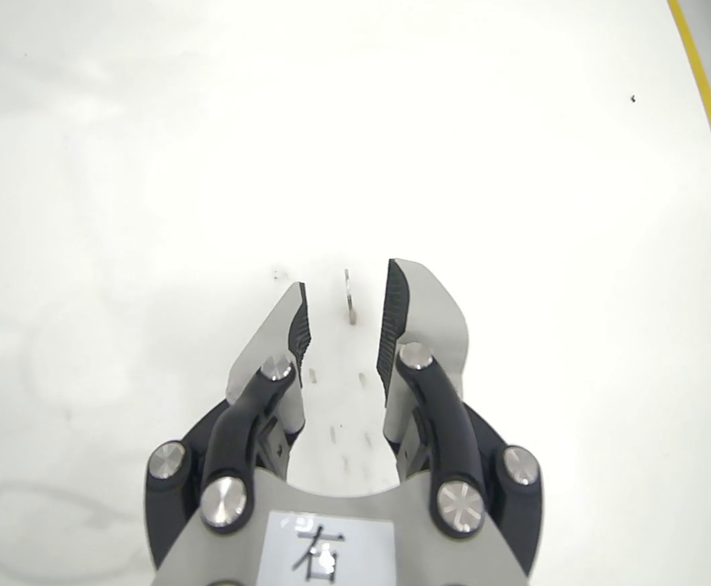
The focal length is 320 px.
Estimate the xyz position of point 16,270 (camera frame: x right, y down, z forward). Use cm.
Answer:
(-16.1, -1.0, 13.0)

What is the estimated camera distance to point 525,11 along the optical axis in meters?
0.176

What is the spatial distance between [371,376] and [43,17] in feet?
0.827

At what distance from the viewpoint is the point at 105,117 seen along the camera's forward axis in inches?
5.39

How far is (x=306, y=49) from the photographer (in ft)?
0.503

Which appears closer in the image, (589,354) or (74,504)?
(74,504)

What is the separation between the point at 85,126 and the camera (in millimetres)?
135

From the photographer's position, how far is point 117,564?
136 millimetres

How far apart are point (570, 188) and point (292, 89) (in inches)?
6.19

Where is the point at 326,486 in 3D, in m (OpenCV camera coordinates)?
(-0.013, 0.093, 0.152)

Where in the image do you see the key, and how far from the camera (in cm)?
(349, 296), 15.5 cm

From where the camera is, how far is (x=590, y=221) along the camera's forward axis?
18.0cm

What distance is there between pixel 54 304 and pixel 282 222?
0.116 m

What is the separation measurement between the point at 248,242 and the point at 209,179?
0.036 meters

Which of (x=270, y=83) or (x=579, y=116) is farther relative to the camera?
(x=579, y=116)

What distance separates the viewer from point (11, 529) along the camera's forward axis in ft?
0.419

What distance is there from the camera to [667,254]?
19.0 centimetres
